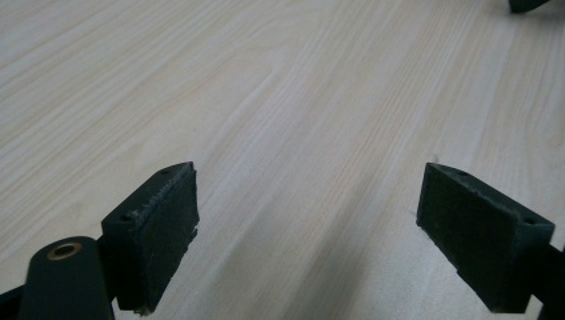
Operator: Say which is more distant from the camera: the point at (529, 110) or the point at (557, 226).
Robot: Out of the point at (529, 110) and the point at (557, 226), the one further from the camera is the point at (529, 110).
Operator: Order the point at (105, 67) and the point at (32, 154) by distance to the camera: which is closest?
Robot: Measured from the camera, the closer of the point at (105, 67) and the point at (32, 154) is the point at (32, 154).
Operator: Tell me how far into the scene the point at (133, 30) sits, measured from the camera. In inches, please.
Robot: The camera sees the point at (133, 30) at a depth of 7.8 inches.
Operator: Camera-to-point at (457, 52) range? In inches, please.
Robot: The scene depth at the point at (457, 52) is 7.5 inches.
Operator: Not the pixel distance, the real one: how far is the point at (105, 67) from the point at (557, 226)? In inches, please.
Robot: The vector from the point at (105, 67) to the point at (557, 226) has a length of 10.2 inches.
